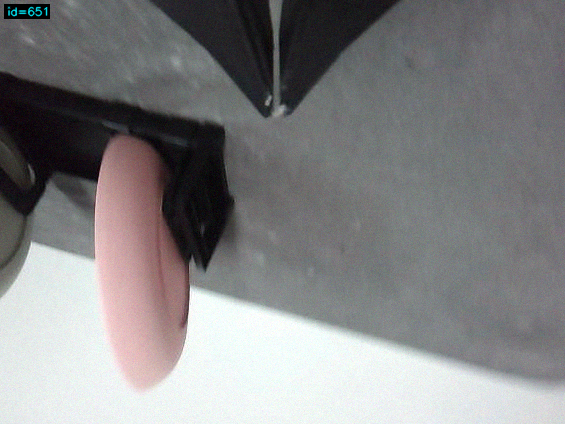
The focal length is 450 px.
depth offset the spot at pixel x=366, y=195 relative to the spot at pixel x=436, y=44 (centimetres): 13.0
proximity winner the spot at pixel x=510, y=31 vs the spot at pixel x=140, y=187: spot at pixel x=510, y=31
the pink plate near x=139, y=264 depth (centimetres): 27.5
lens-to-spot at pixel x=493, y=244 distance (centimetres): 37.0
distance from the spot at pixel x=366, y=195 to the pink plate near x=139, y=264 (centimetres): 18.7
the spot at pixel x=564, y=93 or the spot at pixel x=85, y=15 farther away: spot at pixel x=85, y=15
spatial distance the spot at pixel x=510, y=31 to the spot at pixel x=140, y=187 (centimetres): 22.6
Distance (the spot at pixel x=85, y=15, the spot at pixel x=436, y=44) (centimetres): 22.2
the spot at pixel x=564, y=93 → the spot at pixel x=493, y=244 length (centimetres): 16.1
